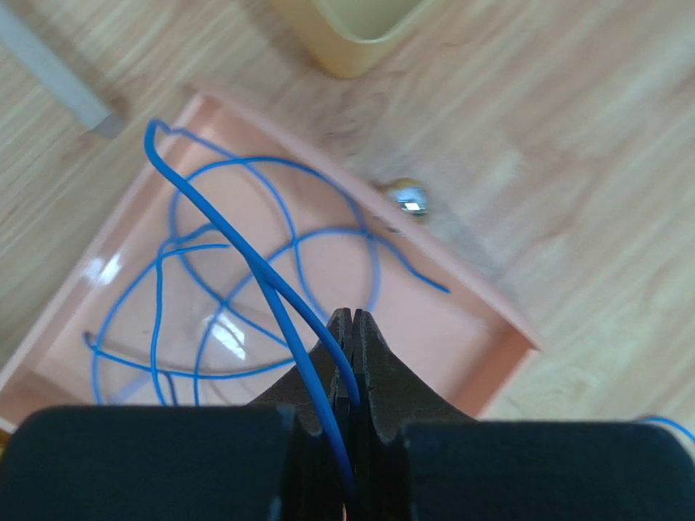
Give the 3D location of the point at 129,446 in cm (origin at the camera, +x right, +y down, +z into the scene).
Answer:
(-1.5, 1.2, 3.1)

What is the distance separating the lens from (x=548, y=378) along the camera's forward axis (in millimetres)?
259

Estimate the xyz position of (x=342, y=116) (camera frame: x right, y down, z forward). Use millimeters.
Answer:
(-2, -70, 228)

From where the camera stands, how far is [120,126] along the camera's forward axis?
212mm

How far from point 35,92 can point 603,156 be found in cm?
27.8

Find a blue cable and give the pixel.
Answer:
(244, 245)

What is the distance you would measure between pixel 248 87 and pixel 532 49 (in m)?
0.143

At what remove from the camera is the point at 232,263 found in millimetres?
227

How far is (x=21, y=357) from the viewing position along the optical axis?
193mm

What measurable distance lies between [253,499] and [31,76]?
24.4cm

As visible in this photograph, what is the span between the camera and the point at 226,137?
0.219 meters

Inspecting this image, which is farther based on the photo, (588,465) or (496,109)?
(496,109)

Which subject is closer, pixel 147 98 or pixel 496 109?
pixel 147 98

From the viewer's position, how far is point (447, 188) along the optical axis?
0.783ft

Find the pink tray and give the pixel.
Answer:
(501,314)

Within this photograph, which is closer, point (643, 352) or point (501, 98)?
point (501, 98)

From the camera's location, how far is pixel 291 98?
224 mm

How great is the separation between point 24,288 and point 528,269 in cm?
24.9

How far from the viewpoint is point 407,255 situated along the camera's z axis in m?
0.235
